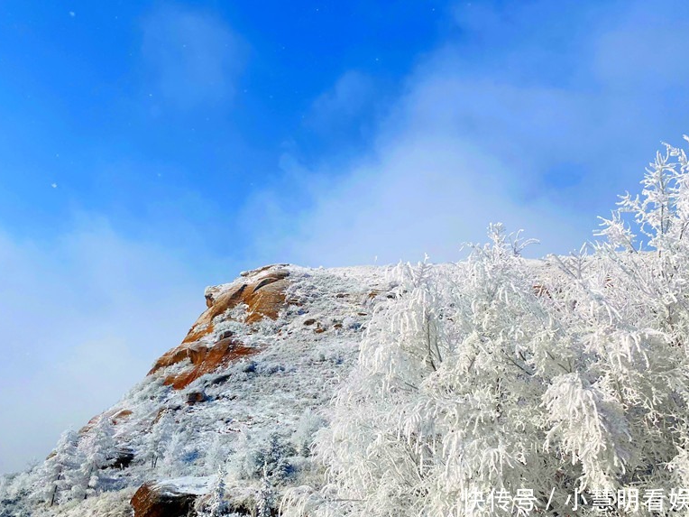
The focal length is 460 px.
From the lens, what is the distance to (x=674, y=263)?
543cm

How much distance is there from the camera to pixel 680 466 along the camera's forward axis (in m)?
4.72

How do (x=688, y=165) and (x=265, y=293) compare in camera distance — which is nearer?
(x=688, y=165)

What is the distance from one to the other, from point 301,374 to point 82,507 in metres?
13.4

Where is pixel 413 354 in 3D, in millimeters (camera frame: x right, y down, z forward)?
(973, 1354, 6462)

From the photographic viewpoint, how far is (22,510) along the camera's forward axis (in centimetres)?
1600

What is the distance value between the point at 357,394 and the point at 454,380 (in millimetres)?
2080

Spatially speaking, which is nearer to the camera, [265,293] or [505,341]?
[505,341]

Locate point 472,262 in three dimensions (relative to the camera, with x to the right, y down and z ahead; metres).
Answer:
(1.82, 0.06, 6.53)

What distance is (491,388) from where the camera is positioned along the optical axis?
578 cm

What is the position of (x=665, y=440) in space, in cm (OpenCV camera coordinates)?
(363, 207, 520)

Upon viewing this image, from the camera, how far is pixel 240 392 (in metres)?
25.2

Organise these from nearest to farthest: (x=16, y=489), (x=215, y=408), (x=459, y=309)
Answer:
(x=459, y=309) → (x=16, y=489) → (x=215, y=408)

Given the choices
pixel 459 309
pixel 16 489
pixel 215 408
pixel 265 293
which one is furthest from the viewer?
pixel 265 293

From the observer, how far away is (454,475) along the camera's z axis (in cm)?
516

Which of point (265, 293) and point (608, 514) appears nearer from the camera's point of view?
point (608, 514)

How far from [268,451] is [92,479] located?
6.69m

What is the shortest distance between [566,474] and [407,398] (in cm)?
219

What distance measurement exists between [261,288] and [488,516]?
34.7m

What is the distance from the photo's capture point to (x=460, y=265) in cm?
675

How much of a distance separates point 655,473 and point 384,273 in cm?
388

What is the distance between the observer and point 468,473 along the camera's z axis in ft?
16.7

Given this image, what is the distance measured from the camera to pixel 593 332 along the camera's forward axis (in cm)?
514
